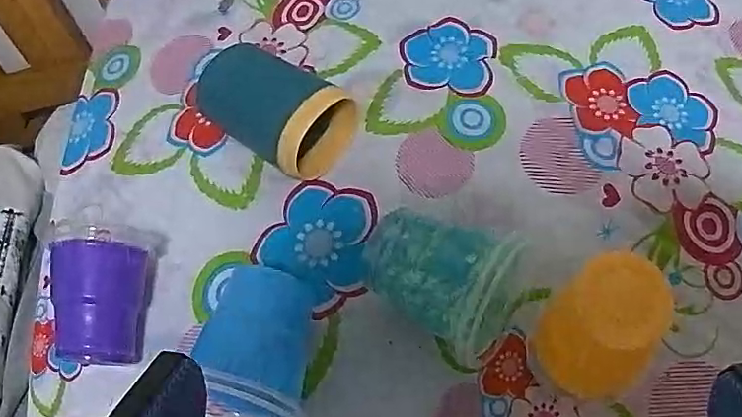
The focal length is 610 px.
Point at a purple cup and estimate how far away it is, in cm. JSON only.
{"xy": [99, 297], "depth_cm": 31.0}
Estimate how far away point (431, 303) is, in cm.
30.9
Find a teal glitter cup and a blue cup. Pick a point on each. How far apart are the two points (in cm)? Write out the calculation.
Teal glitter cup: at (442, 275), depth ≈ 30.7 cm
Blue cup: at (256, 340), depth ≈ 29.3 cm
Gap across the image ≈ 10.1 cm
Depth gap = 30.7 − 29.3 = 1.4 cm
Total distance = √(gap across the image² + depth gap²) = √(10.1² + 1.4²) = 10.2 cm
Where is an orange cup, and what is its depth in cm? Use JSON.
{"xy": [603, 322], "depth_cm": 27.6}
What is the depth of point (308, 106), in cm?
37.0
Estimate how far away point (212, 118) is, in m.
0.401
